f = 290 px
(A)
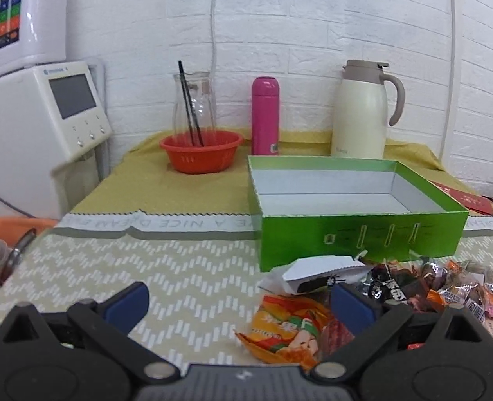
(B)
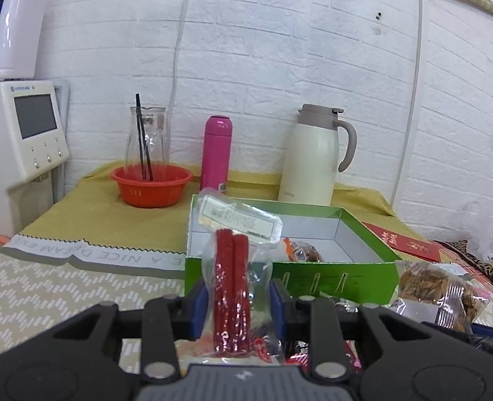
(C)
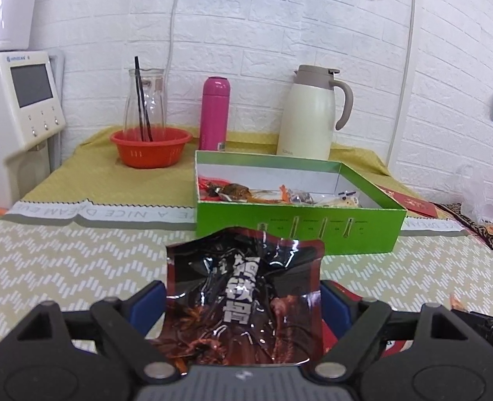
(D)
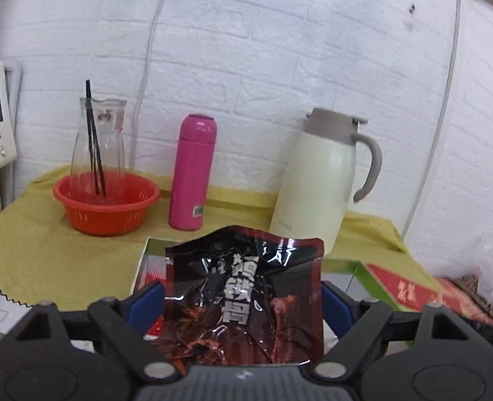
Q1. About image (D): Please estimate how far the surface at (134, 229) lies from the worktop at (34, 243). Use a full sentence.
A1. distance from the surface at (134, 229) to the worktop at (34, 243) is roughly 171 millimetres

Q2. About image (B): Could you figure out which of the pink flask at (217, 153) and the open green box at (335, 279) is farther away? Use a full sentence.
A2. Between the open green box at (335, 279) and the pink flask at (217, 153), the one that lies farther from the camera is the pink flask.

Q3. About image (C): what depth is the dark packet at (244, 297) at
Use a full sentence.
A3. The dark packet at (244, 297) is at a depth of 139 millimetres.

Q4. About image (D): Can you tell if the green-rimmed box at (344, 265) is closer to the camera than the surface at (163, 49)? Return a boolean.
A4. True

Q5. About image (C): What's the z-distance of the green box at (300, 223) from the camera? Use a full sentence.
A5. From the lens, the green box at (300, 223) is about 326 millimetres away.

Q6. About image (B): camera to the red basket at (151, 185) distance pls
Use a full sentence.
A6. The z-distance from the camera to the red basket at (151, 185) is 542 millimetres.

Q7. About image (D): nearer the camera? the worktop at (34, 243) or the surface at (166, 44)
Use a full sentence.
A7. Between the surface at (166, 44) and the worktop at (34, 243), the nearer to the camera turns out to be the worktop at (34, 243).

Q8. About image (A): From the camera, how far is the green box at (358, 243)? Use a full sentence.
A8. From where the picture was taken, the green box at (358, 243) is about 302 millimetres away.

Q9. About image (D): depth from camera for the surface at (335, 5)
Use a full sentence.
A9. Seen from the camera, the surface at (335, 5) lies at a depth of 470 millimetres.

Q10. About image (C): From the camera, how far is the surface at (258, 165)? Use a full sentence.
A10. The camera's distance to the surface at (258, 165) comes out to 504 millimetres.

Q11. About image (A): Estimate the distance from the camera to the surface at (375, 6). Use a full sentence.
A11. The surface at (375, 6) has a depth from the camera of 566 millimetres.

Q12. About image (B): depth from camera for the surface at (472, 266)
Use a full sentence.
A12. The camera is separated from the surface at (472, 266) by 649 millimetres.

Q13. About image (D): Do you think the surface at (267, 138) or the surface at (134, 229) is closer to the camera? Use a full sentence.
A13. Of the surface at (267, 138) and the surface at (134, 229), the lower depth value goes to the surface at (134, 229).

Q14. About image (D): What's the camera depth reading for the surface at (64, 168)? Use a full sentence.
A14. In camera coordinates, the surface at (64, 168) has a depth of 512 millimetres.

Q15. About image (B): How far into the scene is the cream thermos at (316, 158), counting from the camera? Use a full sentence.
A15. The photo places the cream thermos at (316, 158) at a depth of 630 millimetres.

